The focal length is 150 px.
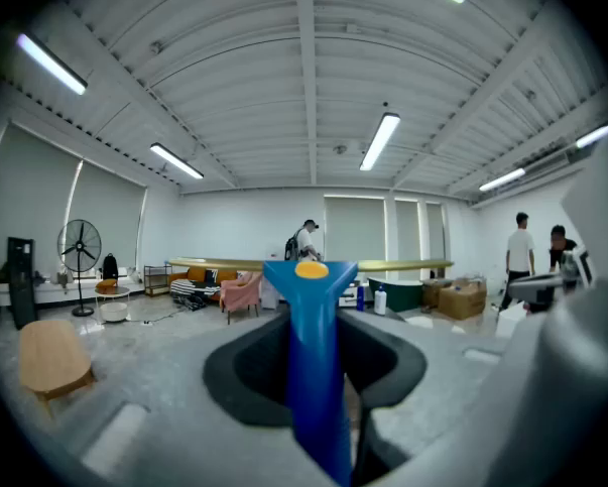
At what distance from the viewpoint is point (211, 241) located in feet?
10.461

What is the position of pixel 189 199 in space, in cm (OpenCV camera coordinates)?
(-296.3, -112.5, 328.2)

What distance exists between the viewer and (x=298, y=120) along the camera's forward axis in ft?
5.037

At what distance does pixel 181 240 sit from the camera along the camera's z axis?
319.3 centimetres

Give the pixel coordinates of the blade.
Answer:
(211, 264)

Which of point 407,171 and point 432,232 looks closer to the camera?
point 407,171

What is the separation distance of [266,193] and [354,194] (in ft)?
6.443

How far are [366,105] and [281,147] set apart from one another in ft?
4.374

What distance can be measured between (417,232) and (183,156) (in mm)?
5103

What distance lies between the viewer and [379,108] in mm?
1246

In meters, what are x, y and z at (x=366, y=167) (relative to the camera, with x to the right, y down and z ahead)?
(0.963, -1.163, 2.089)

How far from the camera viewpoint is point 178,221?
3.230 m

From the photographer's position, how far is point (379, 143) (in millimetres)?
1534

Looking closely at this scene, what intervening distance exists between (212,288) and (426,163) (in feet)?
14.933

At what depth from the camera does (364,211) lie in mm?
3229

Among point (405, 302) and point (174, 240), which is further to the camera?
point (174, 240)

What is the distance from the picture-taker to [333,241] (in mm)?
3196
